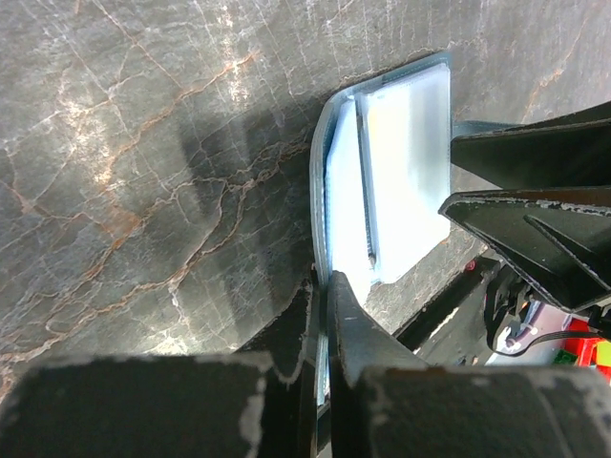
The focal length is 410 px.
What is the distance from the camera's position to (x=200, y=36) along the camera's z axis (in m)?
0.12

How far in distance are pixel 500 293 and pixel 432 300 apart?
94 mm

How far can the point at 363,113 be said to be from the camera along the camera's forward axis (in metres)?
0.17

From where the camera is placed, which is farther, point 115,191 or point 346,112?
point 346,112

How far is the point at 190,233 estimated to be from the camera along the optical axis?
140 mm

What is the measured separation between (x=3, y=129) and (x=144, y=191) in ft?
0.12

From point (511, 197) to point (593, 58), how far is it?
1.182ft

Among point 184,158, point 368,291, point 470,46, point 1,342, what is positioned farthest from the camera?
point 470,46

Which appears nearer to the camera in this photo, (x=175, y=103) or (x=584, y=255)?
(x=175, y=103)

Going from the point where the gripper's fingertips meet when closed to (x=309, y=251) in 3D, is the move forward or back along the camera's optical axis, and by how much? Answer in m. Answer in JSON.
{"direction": "forward", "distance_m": 0.034}

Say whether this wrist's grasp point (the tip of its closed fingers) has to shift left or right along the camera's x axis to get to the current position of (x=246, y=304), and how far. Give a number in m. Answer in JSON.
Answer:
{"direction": "left", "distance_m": 0.030}

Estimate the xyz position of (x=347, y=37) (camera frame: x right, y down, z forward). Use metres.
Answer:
(0.017, -0.077, 0.164)

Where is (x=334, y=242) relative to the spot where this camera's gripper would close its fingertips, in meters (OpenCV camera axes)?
(0.005, -0.013, 0.023)

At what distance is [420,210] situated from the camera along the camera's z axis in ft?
0.69

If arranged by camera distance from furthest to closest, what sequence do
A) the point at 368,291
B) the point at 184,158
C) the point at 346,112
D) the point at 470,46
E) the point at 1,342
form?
the point at 470,46 → the point at 368,291 → the point at 346,112 → the point at 184,158 → the point at 1,342

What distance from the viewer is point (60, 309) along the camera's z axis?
0.12m

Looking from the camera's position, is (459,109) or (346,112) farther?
(459,109)

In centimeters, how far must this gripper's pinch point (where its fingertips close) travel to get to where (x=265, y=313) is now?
3.8

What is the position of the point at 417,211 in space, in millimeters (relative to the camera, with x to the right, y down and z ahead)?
(57, -9, 207)

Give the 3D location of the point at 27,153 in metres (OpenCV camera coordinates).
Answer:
(-0.067, -0.018, 0.103)

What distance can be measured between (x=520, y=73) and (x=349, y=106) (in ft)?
0.65

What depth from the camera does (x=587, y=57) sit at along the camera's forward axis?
0.40 meters

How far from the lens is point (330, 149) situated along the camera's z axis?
0.17 metres

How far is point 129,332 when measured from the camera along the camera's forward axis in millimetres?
134

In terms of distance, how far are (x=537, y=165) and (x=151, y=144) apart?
18.4 cm

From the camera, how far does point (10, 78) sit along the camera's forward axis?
97 millimetres

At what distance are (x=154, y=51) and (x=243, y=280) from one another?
8.4 centimetres
